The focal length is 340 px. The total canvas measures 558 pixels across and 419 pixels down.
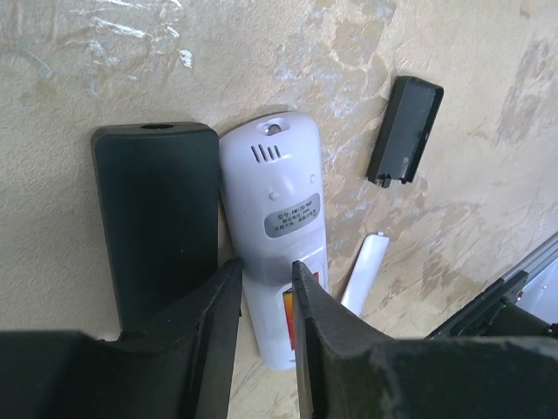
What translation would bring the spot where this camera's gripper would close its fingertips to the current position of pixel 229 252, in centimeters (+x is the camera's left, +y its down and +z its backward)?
(1.6, -0.6, -0.4)

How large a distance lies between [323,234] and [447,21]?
13.1 centimetres

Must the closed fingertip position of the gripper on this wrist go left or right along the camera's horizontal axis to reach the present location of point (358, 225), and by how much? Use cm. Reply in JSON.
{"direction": "right", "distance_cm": 5.3}

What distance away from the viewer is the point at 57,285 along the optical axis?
11.2cm

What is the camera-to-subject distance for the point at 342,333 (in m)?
0.075

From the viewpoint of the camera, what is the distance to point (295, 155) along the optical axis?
12.5 cm

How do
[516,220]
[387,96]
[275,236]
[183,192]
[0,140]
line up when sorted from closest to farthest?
[0,140] → [183,192] → [275,236] → [387,96] → [516,220]

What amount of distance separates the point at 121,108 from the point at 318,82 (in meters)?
0.079

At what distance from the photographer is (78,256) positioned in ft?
0.370

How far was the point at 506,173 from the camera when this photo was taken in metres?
0.317

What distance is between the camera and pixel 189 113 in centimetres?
11.6

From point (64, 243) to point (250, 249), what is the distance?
0.065m

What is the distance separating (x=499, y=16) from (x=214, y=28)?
189 mm

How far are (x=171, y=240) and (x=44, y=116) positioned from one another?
5.1cm

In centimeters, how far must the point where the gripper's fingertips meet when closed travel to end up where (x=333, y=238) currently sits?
6.0

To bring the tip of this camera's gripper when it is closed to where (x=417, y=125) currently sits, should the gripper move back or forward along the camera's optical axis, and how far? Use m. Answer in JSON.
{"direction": "forward", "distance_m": 0.042}

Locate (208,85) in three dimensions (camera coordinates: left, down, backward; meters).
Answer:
(0.026, -0.043, -0.115)

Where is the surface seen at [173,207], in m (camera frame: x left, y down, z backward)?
(0.037, -0.002, -0.113)

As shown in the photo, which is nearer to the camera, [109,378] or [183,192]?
[109,378]

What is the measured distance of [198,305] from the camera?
9.4 centimetres

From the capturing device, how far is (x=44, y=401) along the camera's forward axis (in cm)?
3.0

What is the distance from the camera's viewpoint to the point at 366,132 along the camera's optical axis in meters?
0.174

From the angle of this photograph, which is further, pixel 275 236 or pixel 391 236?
pixel 391 236

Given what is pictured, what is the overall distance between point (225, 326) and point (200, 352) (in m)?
0.033

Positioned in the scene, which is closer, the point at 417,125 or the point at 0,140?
the point at 0,140

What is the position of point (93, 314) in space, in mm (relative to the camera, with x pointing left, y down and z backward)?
(71, 38, -125)

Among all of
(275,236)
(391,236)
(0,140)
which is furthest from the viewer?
(391,236)
